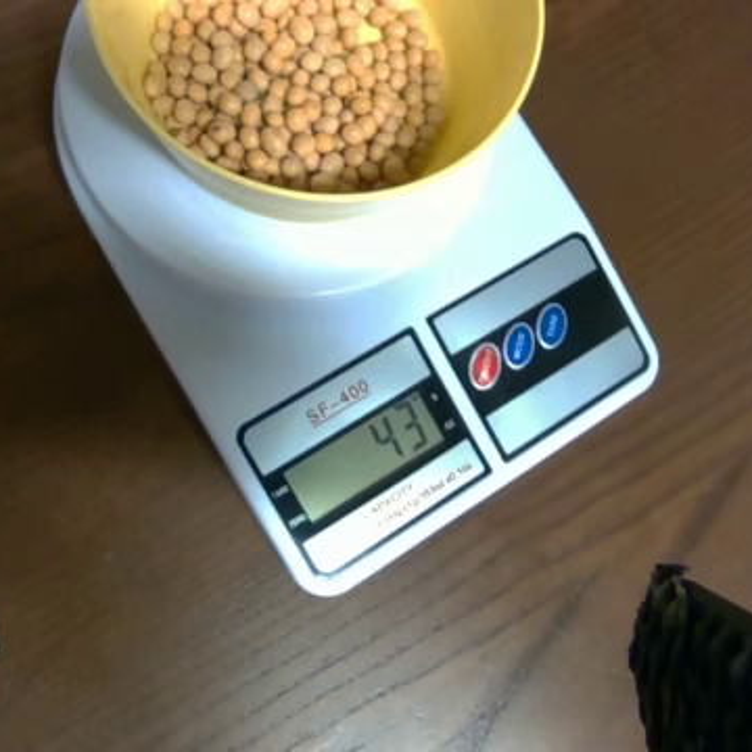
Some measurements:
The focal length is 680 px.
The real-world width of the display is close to 1.8 cm.
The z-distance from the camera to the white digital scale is 22.3 cm.
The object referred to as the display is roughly 5.1 cm long.
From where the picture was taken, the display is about 21.9 cm away.
